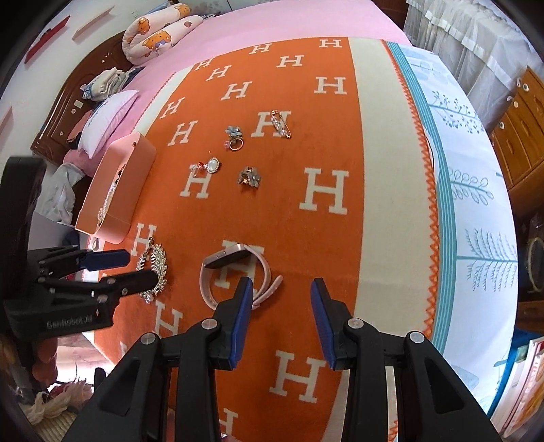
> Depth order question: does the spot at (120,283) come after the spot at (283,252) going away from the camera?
Nope
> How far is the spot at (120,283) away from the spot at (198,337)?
About 10 cm.
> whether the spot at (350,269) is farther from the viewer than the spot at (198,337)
Yep
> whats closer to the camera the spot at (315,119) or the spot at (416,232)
The spot at (416,232) is in front.
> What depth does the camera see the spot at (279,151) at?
It's 22 cm away.
